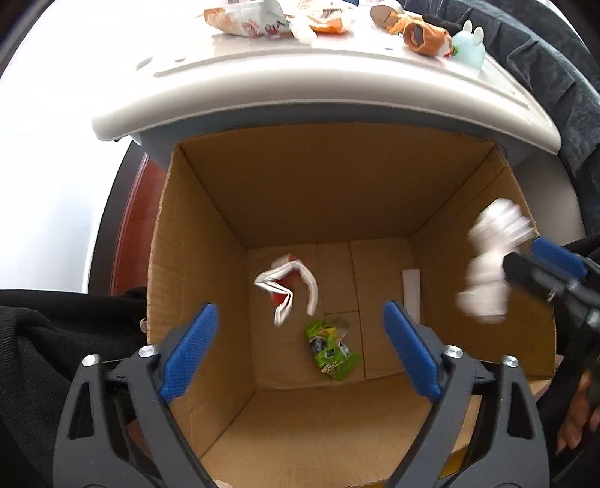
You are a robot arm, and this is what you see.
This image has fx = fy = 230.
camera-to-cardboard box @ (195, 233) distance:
22 centimeters
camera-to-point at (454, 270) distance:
32 centimeters
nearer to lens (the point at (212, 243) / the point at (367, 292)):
The point at (212, 243)
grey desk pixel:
(337, 86)
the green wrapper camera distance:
35 centimeters
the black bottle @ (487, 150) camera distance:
Not in the image
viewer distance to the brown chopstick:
Brown chopstick not visible
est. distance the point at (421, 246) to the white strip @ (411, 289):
9 centimeters
